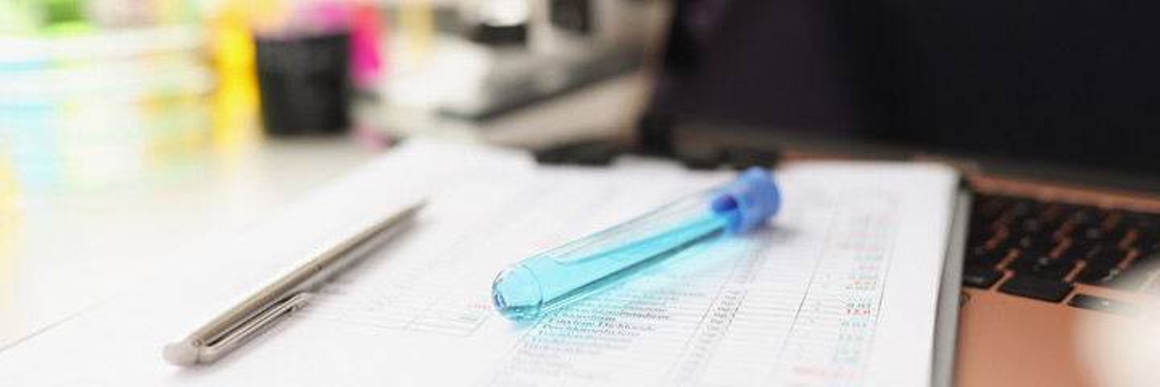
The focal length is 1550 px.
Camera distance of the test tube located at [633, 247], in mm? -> Around 473 millimetres.
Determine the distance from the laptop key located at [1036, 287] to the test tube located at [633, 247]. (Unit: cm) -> Around 12.1 centimetres.
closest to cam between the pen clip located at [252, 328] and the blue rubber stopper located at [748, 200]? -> The pen clip.
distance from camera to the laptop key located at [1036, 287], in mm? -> Around 463 millimetres.
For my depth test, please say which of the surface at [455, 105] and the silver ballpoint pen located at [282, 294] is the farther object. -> The surface at [455, 105].
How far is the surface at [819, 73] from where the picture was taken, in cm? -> Around 66.4 centimetres.
